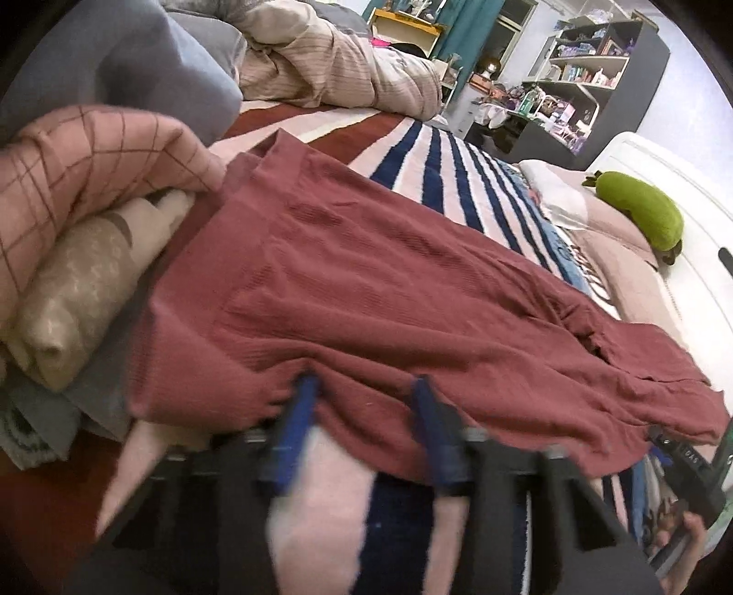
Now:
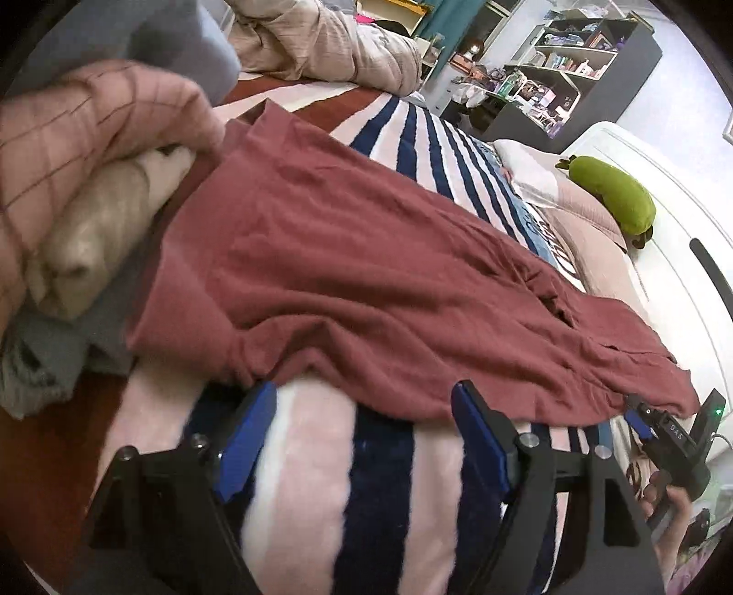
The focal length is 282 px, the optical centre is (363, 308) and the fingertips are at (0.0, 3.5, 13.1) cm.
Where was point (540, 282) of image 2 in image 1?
[576, 318]
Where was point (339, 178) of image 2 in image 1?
[357, 215]
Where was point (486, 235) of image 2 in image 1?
[518, 271]
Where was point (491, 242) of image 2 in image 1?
[524, 279]
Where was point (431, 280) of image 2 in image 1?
[460, 332]
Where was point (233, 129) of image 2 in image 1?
[240, 165]
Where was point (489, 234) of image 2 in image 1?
[522, 270]
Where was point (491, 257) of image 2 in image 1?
[525, 296]
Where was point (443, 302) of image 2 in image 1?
[474, 358]
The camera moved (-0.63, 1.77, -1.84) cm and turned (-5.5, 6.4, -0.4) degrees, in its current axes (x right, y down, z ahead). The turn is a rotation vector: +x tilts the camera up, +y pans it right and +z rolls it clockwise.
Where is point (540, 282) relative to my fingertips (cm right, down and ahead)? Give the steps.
In image 1: (576, 318)
Lens distortion: too large to triangulate
Depth ≈ 27.5 cm
Right of the camera ≈ 20.2 cm
Down from the camera ≈ -2.9 cm
From the fingertips = (right, down, depth) - fingertips = (20.2, -2.9, 27.5) - (0.0, 3.5, 13.1) = (20.2, -6.4, 14.4) cm
Between the fingers? no
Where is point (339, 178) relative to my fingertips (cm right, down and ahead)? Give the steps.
In image 1: (357, 215)
Lens distortion: too large to triangulate
Depth ≈ 21.8 cm
Right of the camera ≈ -2.0 cm
Down from the camera ≈ -10.9 cm
From the fingertips = (right, down, depth) - fingertips = (-2.0, -10.9, 21.8) - (0.0, 3.5, 13.1) = (-2.0, -14.4, 8.7) cm
Between the fingers? no
